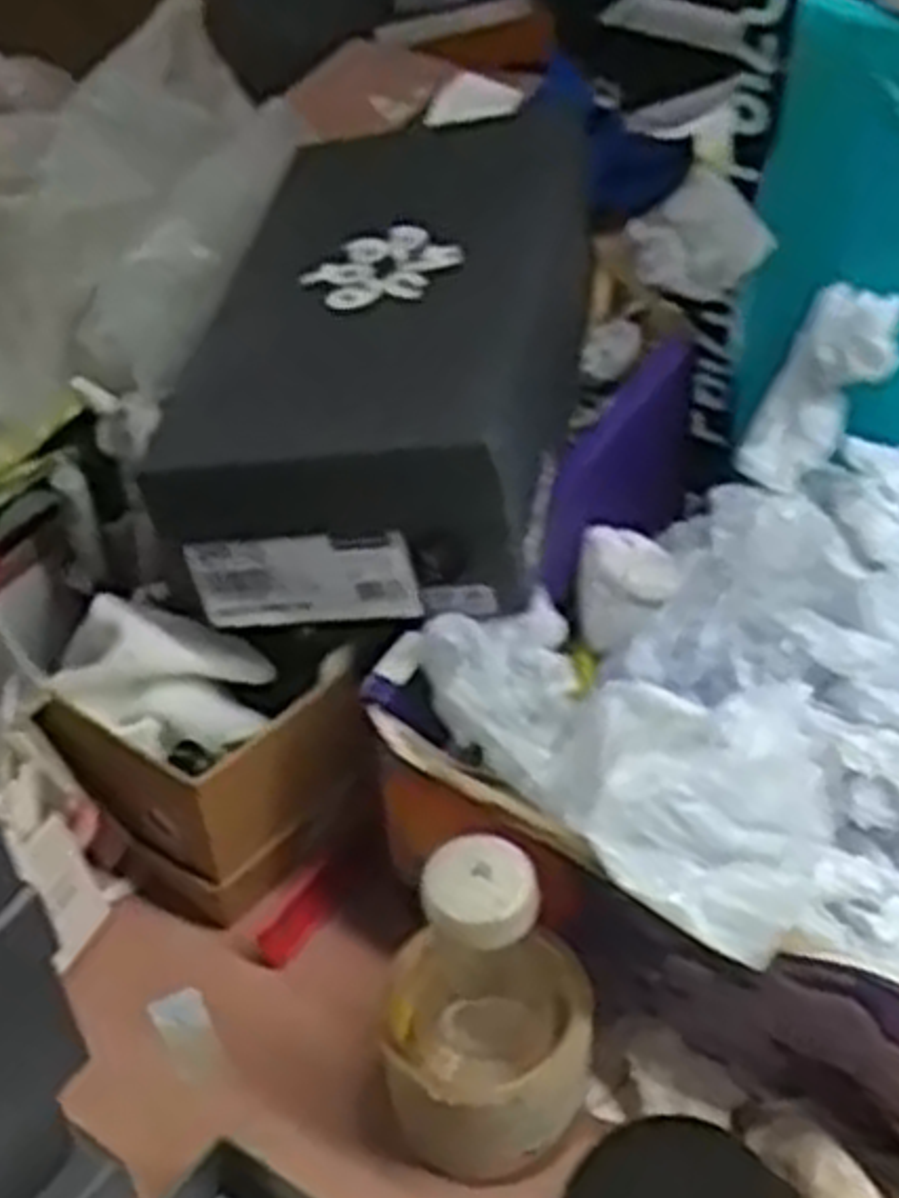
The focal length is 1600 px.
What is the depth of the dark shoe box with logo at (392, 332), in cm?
77.0
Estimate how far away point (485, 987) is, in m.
0.606
